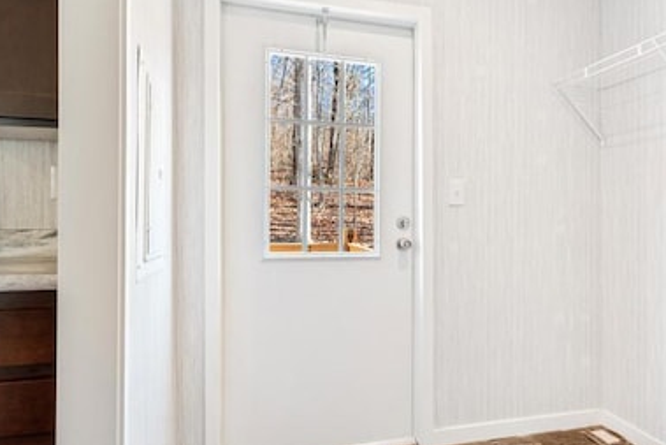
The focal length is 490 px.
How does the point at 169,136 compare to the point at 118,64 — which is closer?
the point at 118,64

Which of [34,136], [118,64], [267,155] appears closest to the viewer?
[118,64]

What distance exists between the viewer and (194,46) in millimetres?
2129

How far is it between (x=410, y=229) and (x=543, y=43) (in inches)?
47.4

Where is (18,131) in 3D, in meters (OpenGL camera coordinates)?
(-1.04, 0.31, -1.78)

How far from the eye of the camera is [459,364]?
2.36 meters

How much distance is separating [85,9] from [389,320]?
5.60ft

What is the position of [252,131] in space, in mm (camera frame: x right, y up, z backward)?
(-346, 411, -2243)

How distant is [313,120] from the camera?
90.1 inches

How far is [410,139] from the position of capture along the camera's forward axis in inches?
93.0

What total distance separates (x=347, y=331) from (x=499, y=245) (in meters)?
0.87

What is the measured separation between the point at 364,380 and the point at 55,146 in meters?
1.62

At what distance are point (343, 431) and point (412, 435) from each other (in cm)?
34

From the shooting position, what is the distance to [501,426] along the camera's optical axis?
7.85ft

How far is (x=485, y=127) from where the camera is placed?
2.37 m

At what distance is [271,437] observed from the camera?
226 centimetres

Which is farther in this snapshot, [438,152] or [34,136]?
[438,152]

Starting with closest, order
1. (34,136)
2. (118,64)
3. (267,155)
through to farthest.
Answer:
1. (118,64)
2. (34,136)
3. (267,155)

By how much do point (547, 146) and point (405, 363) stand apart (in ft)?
4.33

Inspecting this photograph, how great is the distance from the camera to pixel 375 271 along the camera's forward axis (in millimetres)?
2351

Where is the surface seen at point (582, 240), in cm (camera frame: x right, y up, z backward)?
(134, -9, -248)

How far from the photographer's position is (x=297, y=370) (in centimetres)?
228

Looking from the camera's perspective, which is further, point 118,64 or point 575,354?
point 575,354
